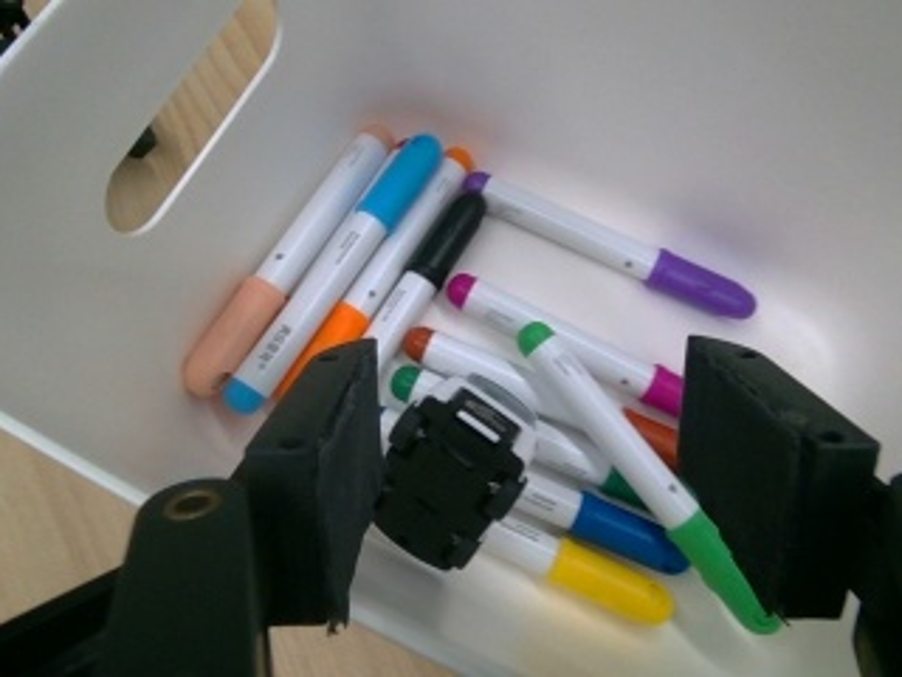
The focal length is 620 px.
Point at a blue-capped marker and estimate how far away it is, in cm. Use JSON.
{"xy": [393, 193], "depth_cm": 25.0}
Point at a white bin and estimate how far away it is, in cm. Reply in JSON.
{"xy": [827, 142], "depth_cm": 19.5}
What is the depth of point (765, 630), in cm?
21.6
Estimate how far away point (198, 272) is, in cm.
19.9
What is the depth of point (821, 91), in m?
0.18
